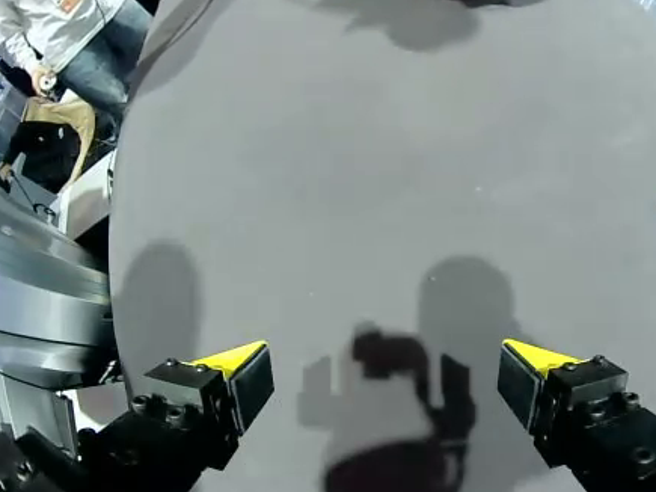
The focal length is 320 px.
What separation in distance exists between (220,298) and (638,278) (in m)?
0.387

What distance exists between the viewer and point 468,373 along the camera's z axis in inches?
8.37

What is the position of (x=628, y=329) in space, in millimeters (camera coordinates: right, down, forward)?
(252, 78, 177)

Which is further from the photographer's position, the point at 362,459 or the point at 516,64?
the point at 516,64

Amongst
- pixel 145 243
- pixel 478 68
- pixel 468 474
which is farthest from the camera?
pixel 145 243

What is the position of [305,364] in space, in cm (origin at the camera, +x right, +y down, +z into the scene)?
(-2.1, 9.6, 24.8)

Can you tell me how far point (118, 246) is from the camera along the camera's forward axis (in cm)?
34.1

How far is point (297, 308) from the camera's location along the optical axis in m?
0.262

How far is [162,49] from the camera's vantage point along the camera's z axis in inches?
18.06

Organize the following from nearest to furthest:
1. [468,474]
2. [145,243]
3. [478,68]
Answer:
[468,474], [478,68], [145,243]

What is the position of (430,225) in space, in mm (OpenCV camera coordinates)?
(83, -17, 251)

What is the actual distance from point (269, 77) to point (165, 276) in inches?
10.10

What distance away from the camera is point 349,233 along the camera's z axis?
0.268m

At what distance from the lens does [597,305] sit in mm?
193

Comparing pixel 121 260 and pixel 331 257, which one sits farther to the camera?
pixel 121 260

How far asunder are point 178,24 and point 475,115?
588 mm

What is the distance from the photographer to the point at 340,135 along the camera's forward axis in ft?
0.975

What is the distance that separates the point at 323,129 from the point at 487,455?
33.0 cm

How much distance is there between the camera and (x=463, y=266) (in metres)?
0.235

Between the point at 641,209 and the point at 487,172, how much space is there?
17.2cm

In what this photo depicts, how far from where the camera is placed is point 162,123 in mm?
380

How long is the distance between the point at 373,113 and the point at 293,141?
84mm
